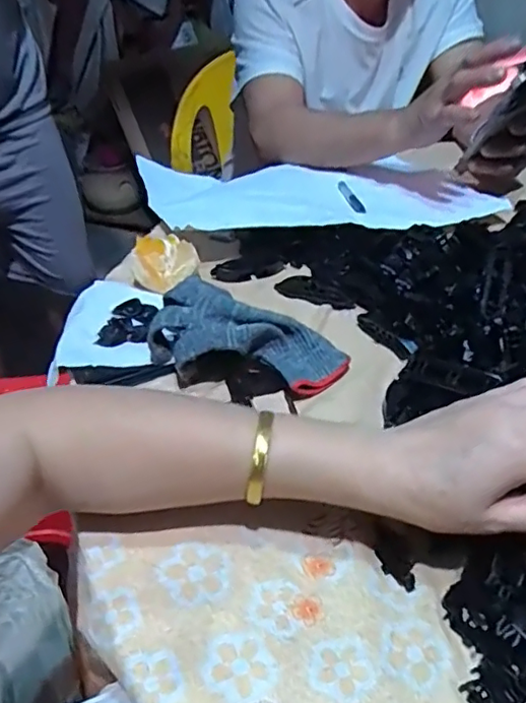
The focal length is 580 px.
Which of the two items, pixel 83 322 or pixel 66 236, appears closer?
pixel 83 322

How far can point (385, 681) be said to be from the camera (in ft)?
0.96

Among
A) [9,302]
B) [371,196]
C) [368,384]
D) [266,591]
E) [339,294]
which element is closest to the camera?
[266,591]

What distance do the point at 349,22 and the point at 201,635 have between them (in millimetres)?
1022

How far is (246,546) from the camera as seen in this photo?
1.161ft

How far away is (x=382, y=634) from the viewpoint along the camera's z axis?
0.31 meters

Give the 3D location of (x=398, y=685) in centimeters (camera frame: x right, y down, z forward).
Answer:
(7.0, 17.3, 29.3)

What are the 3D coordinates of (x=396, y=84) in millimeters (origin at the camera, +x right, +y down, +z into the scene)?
(246, -492, 1132)

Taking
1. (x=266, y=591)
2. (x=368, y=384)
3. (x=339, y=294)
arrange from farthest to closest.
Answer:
(x=339, y=294) > (x=368, y=384) > (x=266, y=591)

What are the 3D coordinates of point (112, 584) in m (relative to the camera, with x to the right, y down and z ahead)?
(-0.088, 0.137, 0.326)

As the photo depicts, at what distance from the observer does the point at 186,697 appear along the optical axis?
0.28 meters

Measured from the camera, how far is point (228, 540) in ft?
1.17

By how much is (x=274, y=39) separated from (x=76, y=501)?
2.840 ft

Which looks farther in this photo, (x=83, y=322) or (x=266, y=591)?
(x=83, y=322)

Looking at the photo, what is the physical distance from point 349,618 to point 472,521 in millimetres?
88

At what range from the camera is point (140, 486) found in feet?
1.05

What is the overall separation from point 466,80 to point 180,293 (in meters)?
0.44

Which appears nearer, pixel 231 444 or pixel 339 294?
pixel 231 444

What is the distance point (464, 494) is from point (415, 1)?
1.02 m

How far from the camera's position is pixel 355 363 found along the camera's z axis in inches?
20.03

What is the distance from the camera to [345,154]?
871 millimetres

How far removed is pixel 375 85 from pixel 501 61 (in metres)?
0.49

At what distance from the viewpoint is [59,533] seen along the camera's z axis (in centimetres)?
78.9
